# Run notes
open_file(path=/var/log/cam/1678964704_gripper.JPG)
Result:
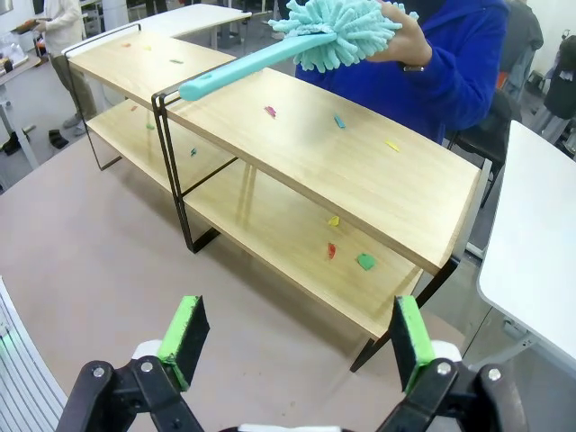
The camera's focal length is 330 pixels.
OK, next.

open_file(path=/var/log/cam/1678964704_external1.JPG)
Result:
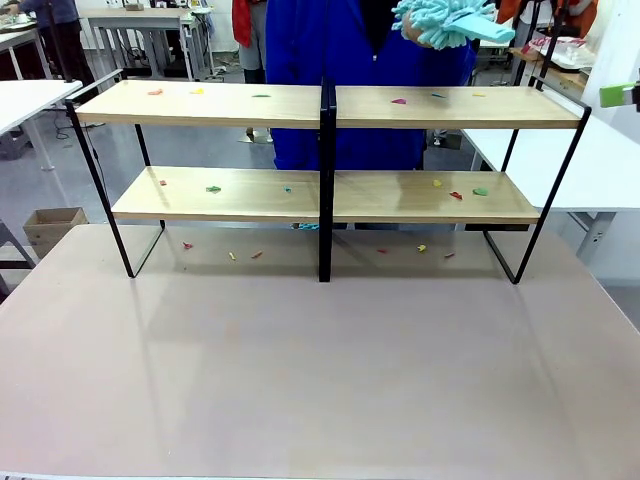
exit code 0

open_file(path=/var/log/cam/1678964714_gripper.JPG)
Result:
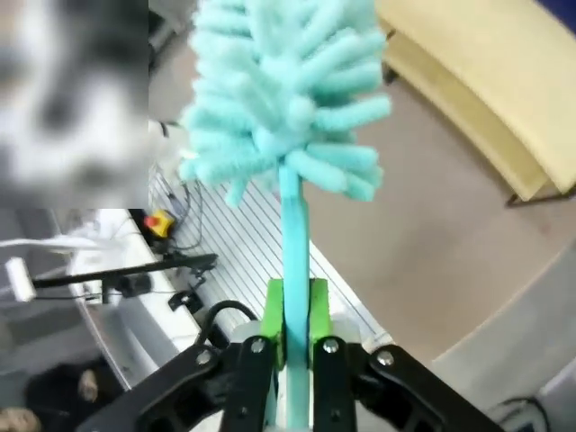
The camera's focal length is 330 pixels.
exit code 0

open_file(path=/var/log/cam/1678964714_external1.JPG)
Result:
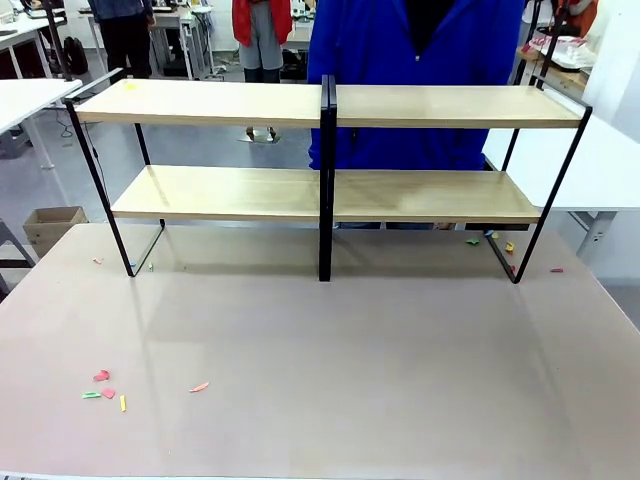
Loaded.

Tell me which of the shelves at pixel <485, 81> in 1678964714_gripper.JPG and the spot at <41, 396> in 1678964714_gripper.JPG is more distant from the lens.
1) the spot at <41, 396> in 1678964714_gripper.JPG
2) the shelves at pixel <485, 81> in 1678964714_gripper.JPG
1
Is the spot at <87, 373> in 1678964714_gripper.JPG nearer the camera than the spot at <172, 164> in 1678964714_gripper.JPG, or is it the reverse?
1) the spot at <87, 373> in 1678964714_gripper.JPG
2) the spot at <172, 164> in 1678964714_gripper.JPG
2
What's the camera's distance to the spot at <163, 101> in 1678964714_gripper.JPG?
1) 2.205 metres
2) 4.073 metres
1
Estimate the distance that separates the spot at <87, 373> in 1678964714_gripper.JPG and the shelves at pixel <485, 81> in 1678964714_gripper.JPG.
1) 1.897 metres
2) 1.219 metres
1
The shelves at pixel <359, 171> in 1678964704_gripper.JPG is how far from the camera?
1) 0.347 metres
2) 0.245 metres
1
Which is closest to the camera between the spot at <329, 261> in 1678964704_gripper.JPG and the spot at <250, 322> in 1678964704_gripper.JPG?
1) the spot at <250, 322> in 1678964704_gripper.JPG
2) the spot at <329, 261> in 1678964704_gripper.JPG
2
